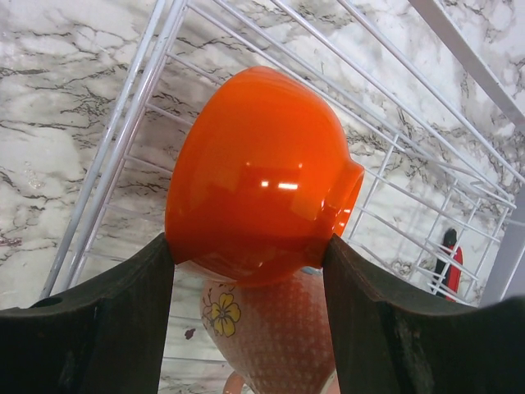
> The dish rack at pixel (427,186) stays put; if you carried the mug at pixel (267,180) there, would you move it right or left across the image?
right
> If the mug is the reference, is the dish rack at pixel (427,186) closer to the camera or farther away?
farther
